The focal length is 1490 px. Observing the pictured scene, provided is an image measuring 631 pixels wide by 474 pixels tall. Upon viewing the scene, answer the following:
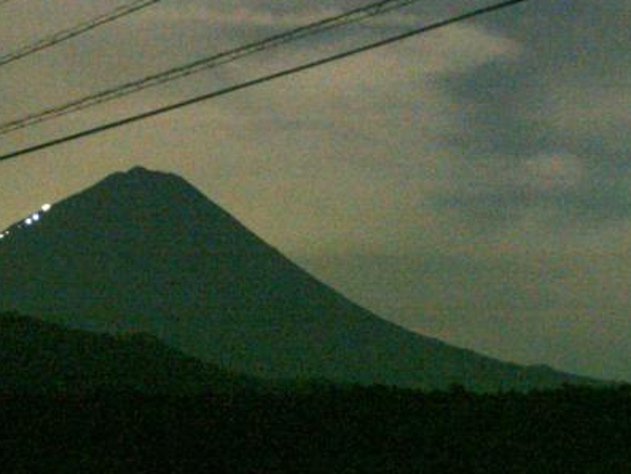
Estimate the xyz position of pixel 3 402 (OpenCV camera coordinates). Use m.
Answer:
(-7.64, 4.07, 36.49)

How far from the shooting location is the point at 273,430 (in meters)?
32.0

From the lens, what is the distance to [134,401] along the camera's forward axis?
34.7 m

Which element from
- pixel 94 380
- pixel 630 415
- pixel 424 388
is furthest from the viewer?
pixel 94 380

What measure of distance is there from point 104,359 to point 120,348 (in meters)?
2.28

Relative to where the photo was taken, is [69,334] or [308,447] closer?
[308,447]

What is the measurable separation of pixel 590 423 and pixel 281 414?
7321mm

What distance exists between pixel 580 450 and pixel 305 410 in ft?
21.4

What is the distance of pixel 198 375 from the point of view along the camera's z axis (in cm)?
7114

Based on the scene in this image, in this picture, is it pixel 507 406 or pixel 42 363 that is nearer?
pixel 507 406

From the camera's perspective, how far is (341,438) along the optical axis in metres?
31.0

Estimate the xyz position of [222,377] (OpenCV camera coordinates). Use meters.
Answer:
(-4.45, 6.70, 71.30)

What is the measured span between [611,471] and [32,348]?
48.8 m

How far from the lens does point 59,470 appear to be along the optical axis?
3613 cm

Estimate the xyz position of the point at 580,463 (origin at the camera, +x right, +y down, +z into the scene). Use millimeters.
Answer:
(4855, 4143, 27548)

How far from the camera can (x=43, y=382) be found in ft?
218

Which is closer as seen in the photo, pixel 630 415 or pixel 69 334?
pixel 630 415

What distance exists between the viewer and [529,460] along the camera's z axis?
1113 inches

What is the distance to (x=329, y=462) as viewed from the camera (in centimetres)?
3131

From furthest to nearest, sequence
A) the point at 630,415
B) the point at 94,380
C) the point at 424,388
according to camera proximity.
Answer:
the point at 94,380, the point at 424,388, the point at 630,415

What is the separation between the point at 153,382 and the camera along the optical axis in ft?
221

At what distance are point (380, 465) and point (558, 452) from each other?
4305 mm

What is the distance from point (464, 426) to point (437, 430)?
59 centimetres
